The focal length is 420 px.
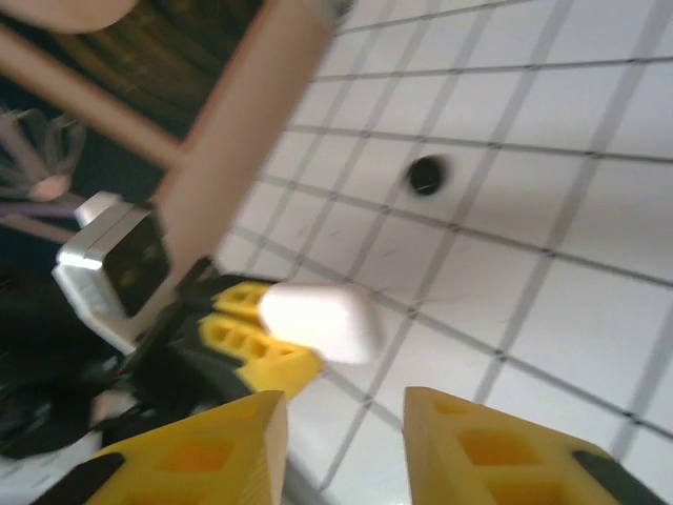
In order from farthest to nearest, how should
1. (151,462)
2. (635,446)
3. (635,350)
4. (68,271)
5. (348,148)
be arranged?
(348,148) > (635,350) > (635,446) > (68,271) > (151,462)

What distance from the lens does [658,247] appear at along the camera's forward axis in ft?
1.029

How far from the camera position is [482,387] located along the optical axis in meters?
0.355

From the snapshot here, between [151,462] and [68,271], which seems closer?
[151,462]

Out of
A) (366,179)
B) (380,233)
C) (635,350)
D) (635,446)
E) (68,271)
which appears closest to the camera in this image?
(68,271)

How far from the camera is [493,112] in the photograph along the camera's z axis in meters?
0.461

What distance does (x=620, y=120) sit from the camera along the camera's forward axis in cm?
36.9

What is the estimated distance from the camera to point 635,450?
0.909ft

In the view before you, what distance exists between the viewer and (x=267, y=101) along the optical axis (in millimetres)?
785

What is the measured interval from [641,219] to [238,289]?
0.318 metres

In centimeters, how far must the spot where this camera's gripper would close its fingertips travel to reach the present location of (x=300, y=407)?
40.4

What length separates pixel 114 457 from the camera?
2.50 inches

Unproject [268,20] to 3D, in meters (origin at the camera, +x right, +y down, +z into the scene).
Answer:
(-0.123, -0.429, 0.749)

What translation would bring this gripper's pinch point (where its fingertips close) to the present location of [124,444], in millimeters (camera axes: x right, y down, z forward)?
(-37, -4, -26)

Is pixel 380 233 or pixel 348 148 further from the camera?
pixel 348 148

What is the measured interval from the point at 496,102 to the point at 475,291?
0.223m

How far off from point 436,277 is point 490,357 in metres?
0.098

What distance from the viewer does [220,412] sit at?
78 mm

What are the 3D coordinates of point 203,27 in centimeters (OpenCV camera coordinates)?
(-22.0, -37.9, 68.2)

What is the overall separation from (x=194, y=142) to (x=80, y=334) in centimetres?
53.9

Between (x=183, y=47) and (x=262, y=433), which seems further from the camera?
(x=183, y=47)

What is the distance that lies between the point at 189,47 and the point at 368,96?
313 millimetres

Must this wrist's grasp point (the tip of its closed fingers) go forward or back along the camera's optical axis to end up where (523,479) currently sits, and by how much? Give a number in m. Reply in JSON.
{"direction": "back", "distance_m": 0.036}

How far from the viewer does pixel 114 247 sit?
18.3 cm

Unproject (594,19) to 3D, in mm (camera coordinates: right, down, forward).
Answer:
(267, -245, 425)

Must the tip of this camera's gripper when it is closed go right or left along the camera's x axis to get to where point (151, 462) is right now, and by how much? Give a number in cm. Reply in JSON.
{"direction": "left", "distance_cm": 3.0}

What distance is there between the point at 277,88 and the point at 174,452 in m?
0.810
